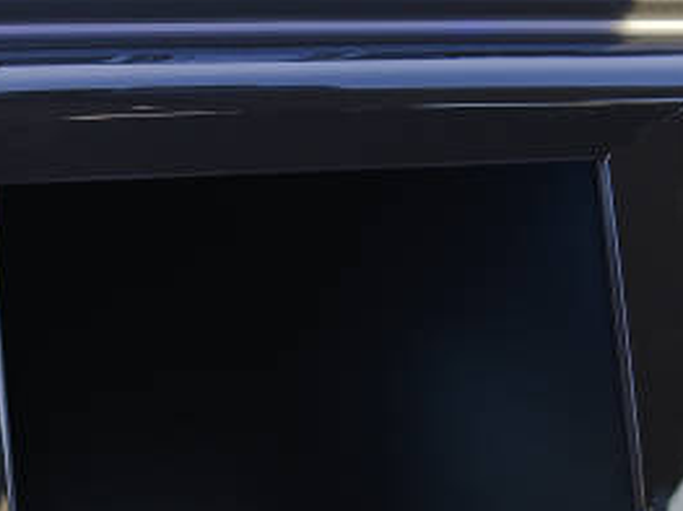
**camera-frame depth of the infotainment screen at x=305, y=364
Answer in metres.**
0.427

